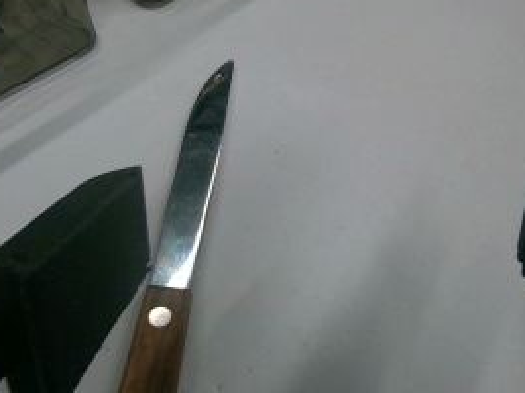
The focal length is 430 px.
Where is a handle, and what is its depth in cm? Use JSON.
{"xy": [154, 358], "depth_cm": 11.4}
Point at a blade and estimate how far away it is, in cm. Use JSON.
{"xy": [191, 189], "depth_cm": 15.1}
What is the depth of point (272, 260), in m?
0.140
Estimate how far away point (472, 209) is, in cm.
16.1
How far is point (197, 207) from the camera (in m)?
0.147
